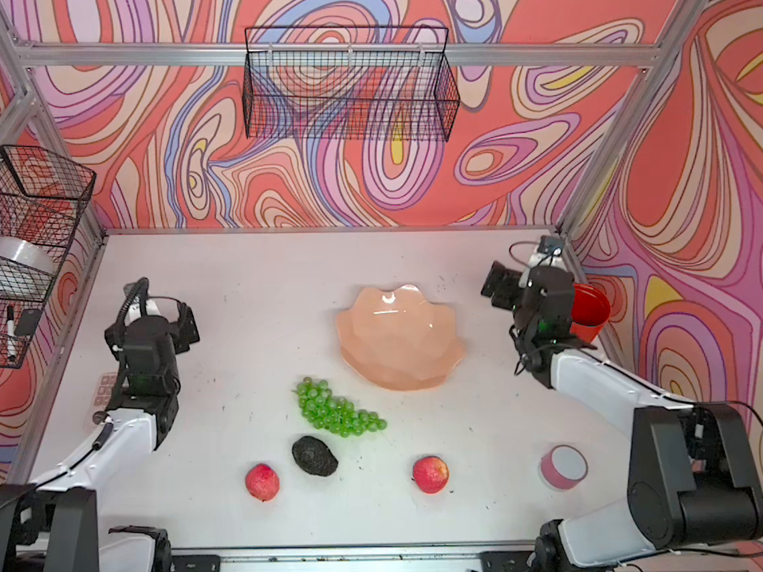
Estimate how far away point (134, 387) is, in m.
0.683
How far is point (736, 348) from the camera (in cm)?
77.9
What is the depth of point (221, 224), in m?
1.265
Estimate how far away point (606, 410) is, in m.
0.563
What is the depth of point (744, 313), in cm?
76.3
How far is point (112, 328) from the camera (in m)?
0.786
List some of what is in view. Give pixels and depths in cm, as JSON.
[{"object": "green fake grape bunch", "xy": [318, 404], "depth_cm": 87.8}, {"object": "dark fake avocado", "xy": [309, 451], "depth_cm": 82.8}]
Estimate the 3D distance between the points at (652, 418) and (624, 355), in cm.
69.6
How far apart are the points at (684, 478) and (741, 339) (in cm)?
46.5
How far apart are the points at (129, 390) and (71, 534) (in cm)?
27.5
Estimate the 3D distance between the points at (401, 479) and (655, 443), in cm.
47.0
